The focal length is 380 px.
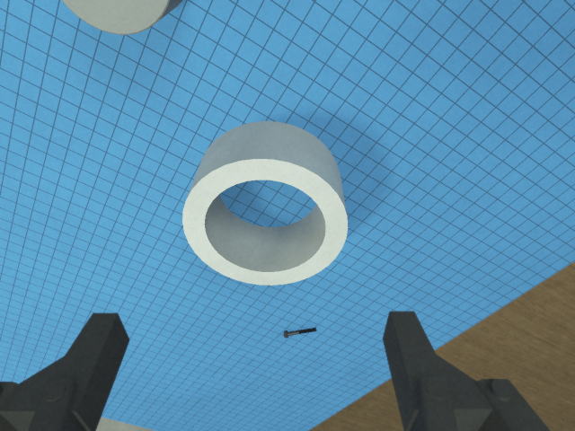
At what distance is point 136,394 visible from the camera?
1.561 ft

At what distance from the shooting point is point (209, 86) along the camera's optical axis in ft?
0.759

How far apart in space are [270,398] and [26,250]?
32.1 centimetres

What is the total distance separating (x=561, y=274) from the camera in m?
1.392

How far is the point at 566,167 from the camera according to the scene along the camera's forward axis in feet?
0.858

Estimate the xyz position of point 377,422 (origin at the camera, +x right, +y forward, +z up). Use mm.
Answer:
(517, 2176, -1185)

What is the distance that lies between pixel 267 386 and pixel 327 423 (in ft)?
6.625

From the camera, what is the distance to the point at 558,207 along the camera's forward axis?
0.929ft

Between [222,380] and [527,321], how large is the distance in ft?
5.132

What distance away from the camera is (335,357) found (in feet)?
1.362

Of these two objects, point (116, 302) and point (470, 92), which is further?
point (116, 302)

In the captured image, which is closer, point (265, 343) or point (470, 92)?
point (470, 92)

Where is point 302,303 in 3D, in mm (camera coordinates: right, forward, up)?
(14, 358, -82)

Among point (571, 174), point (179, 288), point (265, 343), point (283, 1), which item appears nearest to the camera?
point (283, 1)

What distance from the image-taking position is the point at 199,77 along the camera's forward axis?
22.8 cm

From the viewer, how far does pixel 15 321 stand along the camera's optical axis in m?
0.384

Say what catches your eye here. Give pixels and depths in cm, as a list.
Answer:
- bolt (298, 331): 38.0 cm

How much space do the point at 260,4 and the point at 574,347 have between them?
81.51 inches
